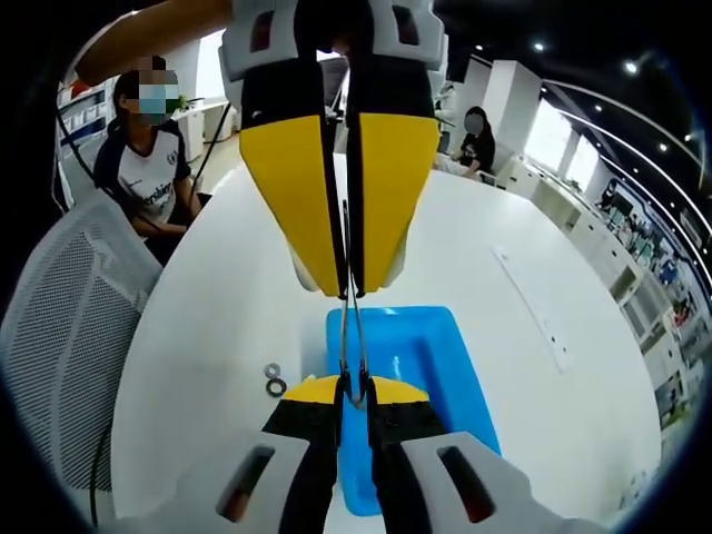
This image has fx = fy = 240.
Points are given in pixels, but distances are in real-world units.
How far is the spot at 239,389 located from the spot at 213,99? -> 4895 millimeters
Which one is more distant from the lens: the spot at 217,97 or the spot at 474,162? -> the spot at 217,97
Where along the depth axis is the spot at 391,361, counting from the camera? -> 225 millimeters
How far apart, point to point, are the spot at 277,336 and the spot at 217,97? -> 4829 millimeters
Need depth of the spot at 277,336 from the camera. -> 225 millimeters
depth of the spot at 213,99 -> 2804 millimeters
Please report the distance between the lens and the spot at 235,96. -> 48 millimeters
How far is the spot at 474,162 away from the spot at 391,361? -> 2217 millimeters
